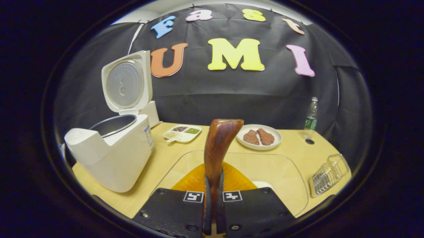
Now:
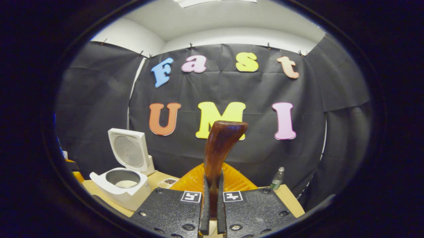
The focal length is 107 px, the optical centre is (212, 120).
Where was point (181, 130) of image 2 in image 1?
[190, 66]
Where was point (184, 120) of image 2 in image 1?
[192, 56]
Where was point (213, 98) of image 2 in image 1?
[224, 35]
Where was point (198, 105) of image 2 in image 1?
[208, 42]
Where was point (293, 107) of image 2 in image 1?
[306, 51]
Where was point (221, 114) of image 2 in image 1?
[235, 47]
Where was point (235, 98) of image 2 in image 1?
[248, 36]
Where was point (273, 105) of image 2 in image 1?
[287, 46]
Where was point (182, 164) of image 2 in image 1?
[193, 105]
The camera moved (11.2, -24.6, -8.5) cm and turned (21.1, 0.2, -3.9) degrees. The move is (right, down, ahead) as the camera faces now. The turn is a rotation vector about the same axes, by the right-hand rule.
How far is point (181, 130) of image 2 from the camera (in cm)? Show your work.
Match in image 1: (190, 66)
Lens distortion: too large to triangulate
Depth ≈ 78.4 cm
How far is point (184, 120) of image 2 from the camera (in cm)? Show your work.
Match in image 1: (192, 56)
Lens distortion: too large to triangulate
Depth ≈ 79.4 cm
